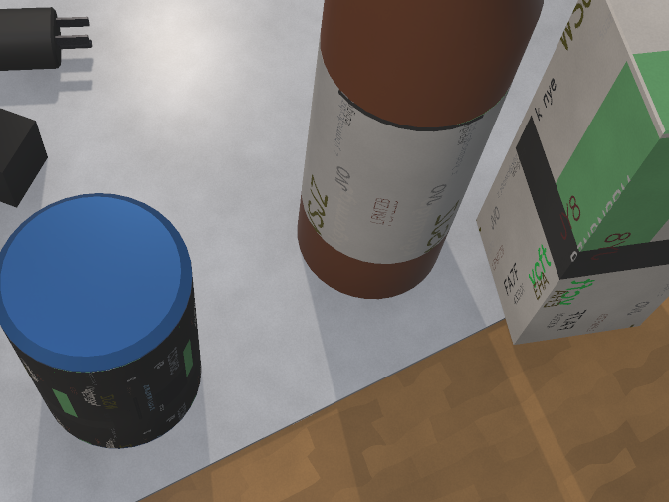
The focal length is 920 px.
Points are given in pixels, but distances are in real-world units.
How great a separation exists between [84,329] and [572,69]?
0.21 meters

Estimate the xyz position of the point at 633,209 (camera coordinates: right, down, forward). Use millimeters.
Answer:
(112, -15, 349)

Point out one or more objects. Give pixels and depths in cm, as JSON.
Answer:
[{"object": "plug", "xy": [31, 38], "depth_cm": 49.3}, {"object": "can", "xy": [103, 317], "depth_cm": 33.4}]

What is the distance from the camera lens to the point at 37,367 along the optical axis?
0.34 metres

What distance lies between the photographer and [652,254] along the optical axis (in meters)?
0.39

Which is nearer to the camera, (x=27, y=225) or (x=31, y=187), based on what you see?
(x=27, y=225)

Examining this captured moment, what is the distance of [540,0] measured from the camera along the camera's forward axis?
12.46 inches

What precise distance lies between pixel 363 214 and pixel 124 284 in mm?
110

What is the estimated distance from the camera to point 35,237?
0.35 metres

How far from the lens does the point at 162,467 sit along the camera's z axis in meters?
0.42

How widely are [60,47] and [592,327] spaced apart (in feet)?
1.06

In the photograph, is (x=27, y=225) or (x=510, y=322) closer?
(x=27, y=225)

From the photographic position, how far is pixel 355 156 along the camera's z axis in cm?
36.5

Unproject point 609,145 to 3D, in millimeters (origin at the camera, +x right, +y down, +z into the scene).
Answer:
(100, -38, 338)

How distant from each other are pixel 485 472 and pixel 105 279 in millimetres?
205

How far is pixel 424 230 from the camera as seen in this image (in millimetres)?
412

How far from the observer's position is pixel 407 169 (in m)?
0.36

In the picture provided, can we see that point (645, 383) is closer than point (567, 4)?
Yes
